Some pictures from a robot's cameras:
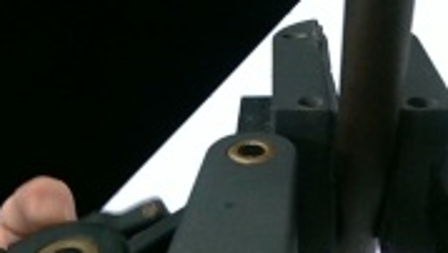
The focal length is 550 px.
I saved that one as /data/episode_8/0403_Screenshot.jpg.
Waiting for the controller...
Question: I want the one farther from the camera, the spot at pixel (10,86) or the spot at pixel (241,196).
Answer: spot at pixel (10,86)

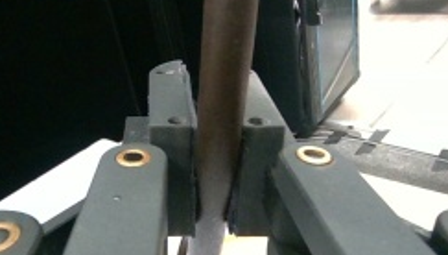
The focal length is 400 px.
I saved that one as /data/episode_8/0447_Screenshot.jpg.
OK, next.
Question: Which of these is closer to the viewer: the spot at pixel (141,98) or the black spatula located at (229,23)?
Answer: black spatula located at (229,23)

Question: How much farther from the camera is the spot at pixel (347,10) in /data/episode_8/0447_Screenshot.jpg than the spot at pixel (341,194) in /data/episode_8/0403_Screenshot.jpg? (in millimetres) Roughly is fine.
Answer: 1857

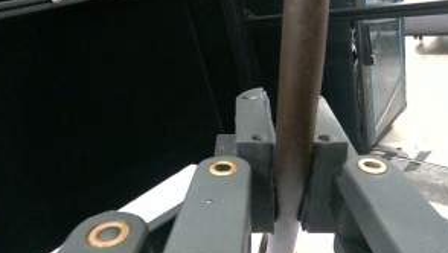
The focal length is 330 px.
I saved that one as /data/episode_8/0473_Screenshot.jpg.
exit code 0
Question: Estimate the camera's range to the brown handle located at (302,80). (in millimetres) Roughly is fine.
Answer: 72

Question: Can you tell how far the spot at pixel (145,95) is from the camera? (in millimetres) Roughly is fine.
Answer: 1280

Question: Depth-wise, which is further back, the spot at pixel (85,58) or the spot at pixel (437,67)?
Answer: spot at pixel (437,67)

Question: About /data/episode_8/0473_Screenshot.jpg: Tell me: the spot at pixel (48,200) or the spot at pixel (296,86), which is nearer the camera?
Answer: spot at pixel (296,86)

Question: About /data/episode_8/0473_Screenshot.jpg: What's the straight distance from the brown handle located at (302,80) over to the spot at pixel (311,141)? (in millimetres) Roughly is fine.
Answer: 16

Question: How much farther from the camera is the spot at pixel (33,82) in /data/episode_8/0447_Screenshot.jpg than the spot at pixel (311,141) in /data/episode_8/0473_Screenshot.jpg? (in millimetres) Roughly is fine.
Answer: 1093

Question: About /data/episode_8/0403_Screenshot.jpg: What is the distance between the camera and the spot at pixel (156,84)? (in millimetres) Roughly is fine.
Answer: 1243

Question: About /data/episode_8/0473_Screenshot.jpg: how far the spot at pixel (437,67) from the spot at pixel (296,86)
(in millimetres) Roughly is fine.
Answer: 3135

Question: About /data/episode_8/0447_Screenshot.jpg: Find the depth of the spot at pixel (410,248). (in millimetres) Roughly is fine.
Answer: 58

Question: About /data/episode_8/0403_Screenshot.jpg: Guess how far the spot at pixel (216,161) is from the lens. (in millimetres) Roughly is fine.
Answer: 75

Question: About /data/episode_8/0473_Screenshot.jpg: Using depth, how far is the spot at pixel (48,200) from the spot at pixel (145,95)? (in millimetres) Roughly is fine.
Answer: 480

